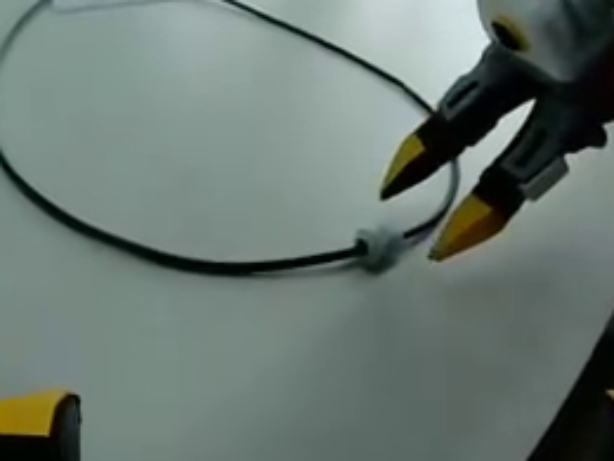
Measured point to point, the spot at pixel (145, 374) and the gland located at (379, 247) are 16 centimetres apart.
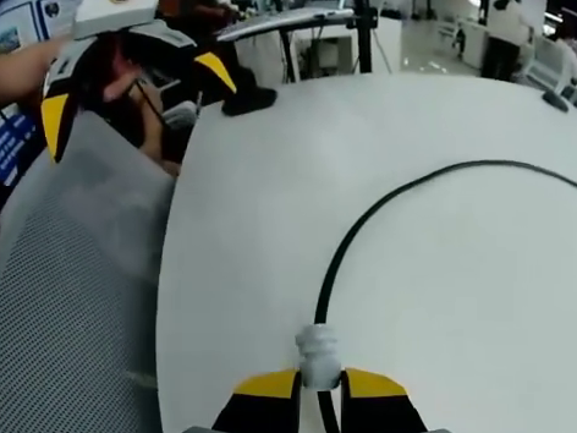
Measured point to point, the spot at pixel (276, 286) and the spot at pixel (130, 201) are 21 centimetres apart.
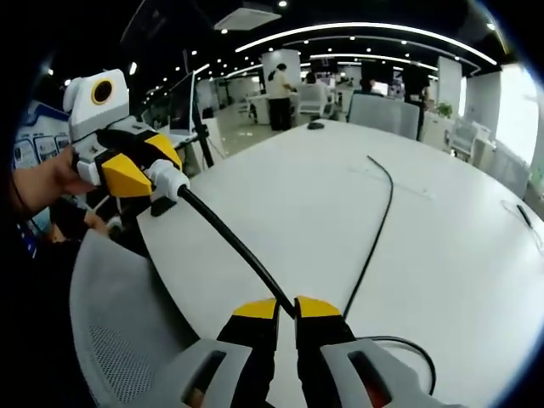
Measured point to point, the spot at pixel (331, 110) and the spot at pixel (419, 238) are 315 centimetres apart.
